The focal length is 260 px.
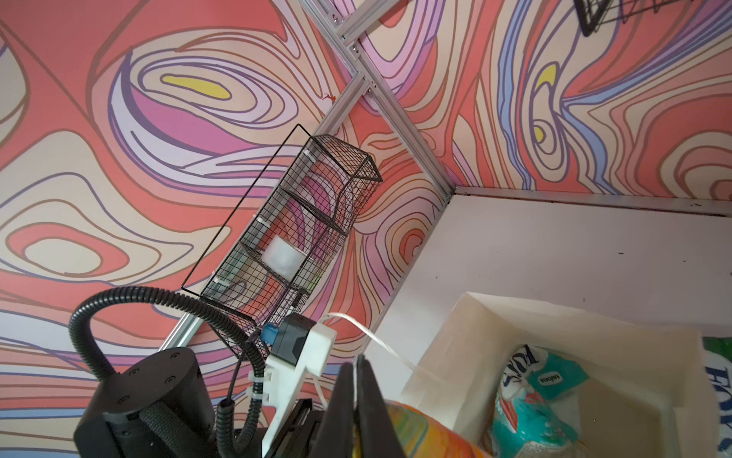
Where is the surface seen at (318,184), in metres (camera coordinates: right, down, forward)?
(-0.072, -0.087, 0.554)

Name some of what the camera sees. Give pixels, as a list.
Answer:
- teal packet [535, 396]

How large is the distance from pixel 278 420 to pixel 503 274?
46.8 centimetres

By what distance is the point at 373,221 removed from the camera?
66.9 centimetres

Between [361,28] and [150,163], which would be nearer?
[150,163]

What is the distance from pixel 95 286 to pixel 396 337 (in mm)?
570

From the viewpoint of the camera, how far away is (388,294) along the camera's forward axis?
0.737m

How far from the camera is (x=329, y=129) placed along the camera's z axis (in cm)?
54.6

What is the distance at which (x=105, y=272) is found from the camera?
42.2cm

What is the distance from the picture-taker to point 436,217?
30.65 inches

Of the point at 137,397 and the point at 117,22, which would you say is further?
the point at 117,22

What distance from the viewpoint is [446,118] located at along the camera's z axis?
22.31 inches

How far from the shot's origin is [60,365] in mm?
412

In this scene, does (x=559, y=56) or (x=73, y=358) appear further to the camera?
(x=73, y=358)

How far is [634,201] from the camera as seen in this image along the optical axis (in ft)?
1.412

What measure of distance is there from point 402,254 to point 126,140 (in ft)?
2.090

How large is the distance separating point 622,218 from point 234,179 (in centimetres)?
67.7

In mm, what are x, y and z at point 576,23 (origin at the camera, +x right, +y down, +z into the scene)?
(281, -238, 318)
